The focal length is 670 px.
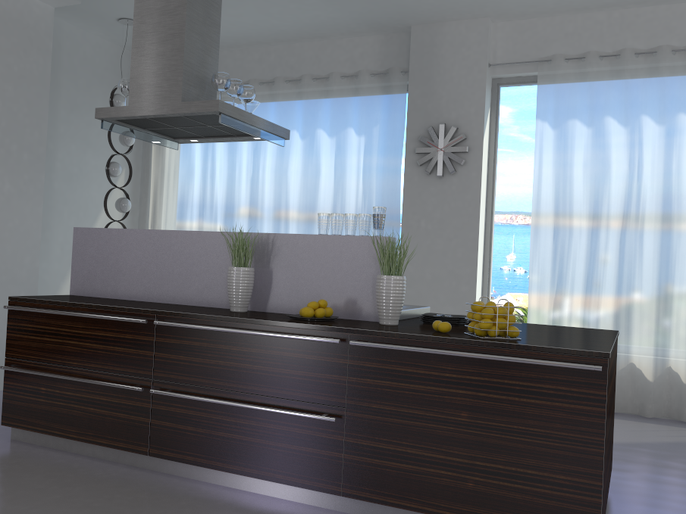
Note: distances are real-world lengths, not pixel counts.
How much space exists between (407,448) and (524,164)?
4052mm

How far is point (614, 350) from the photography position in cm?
326

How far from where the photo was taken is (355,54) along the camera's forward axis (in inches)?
272

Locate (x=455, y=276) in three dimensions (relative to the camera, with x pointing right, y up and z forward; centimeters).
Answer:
(105, -18, 627)

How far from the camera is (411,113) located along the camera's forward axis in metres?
6.50

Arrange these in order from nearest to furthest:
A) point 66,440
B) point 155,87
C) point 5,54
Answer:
point 66,440 → point 155,87 → point 5,54

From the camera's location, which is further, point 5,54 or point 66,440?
point 5,54

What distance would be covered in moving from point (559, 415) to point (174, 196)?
583cm

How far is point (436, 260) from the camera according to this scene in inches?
250

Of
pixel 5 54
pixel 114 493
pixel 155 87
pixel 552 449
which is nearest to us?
pixel 552 449

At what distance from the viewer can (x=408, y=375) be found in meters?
2.94

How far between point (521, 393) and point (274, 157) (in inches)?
193

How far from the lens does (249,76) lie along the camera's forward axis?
24.3 feet

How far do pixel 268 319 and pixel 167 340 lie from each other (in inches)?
22.7

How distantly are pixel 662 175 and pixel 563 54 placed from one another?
1366 mm

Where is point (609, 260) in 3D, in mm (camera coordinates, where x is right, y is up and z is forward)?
(2284, -32, 5831)

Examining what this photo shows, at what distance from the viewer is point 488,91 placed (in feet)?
20.7

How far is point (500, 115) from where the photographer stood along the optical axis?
6.43m

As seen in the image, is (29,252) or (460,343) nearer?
(460,343)

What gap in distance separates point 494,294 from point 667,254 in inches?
59.6

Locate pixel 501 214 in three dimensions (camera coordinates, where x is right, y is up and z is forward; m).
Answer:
(1.50, 0.40, 6.40)

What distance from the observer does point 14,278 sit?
538cm

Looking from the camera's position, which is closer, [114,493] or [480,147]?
[114,493]
